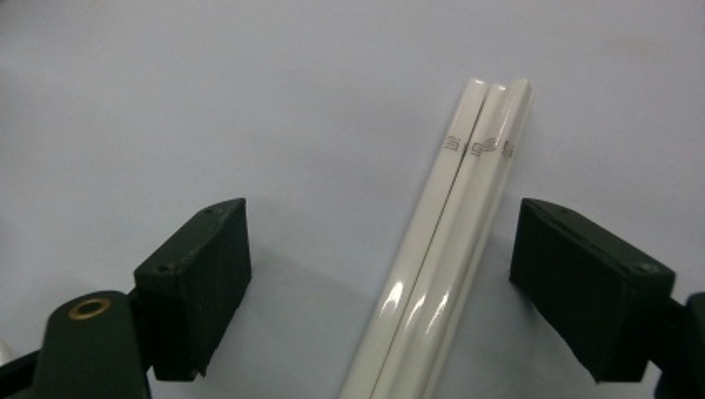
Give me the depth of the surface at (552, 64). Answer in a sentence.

The estimated depth of the surface at (552, 64) from the camera is 14.3 centimetres.

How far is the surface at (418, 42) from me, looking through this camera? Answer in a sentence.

From where the picture was taken, the surface at (418, 42) is about 14.8 centimetres away.

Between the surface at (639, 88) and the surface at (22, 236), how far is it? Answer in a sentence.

The segment joining the surface at (22, 236) and the surface at (639, 88) has a length of 21.8 centimetres.

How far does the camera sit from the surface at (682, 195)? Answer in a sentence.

Measured from the camera, the surface at (682, 195) is 11.6 centimetres away.

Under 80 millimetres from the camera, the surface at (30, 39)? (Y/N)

N

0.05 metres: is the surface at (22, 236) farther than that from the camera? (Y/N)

Y

